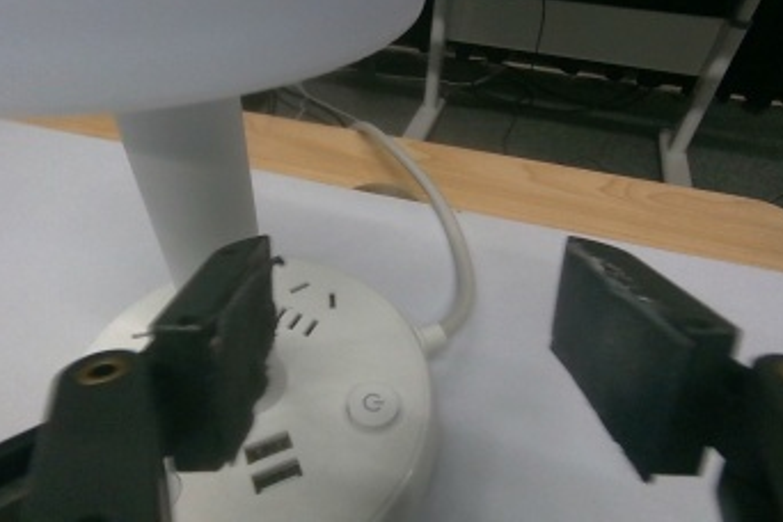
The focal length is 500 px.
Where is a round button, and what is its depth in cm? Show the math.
Location: (372, 401)
Endpoints: (349, 406), (399, 406)
Size in the image = 399 - 349 = 50 px
Real size: about 1.5 cm
Depth = focal length * real size / size in the image = 500 * 1.5 / 50 = 15.0 cm
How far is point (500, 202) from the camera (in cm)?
31.4
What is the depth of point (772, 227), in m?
0.30
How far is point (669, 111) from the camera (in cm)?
174.0
